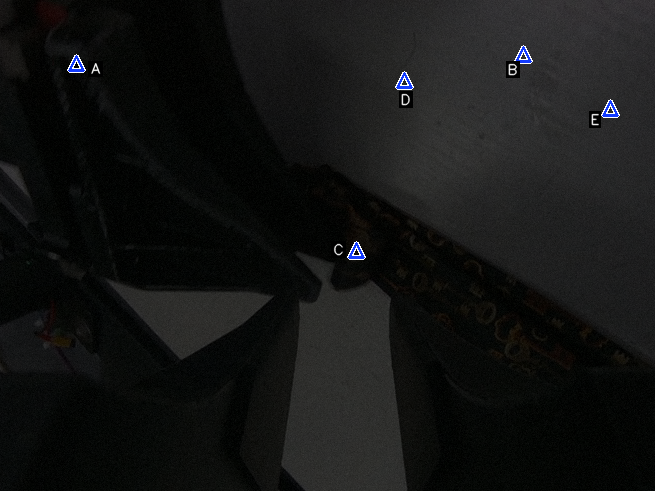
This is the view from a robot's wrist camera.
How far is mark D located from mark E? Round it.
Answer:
7 centimeters
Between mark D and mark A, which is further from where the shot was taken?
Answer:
mark D
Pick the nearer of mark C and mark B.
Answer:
mark B
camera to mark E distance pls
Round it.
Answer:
13 centimeters
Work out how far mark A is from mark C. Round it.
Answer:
12 centimeters
